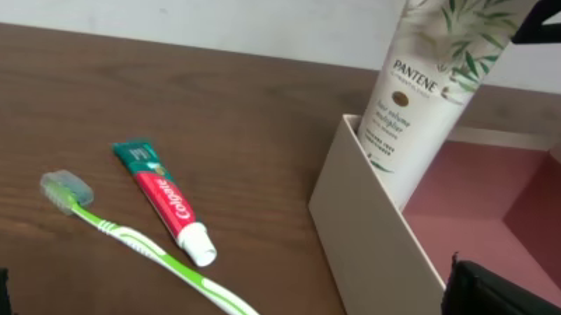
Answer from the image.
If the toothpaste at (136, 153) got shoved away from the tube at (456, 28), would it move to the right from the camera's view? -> No.
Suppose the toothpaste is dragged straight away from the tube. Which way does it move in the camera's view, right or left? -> Left.
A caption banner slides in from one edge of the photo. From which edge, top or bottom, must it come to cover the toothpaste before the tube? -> Bottom.
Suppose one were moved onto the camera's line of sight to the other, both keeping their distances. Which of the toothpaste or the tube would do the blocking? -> The tube.
